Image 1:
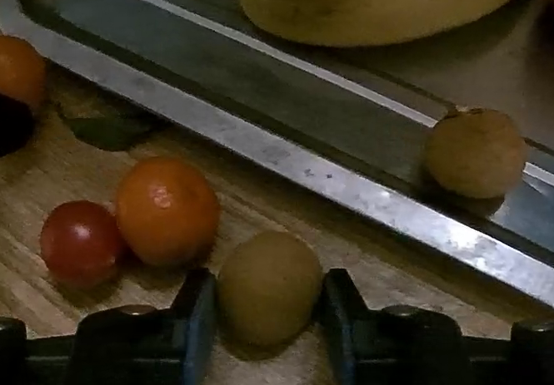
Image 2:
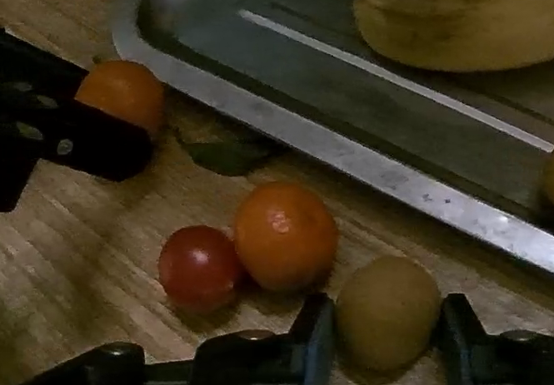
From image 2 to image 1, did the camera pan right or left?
Right.
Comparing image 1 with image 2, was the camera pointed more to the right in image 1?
Yes.
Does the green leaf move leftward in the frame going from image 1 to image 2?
No.
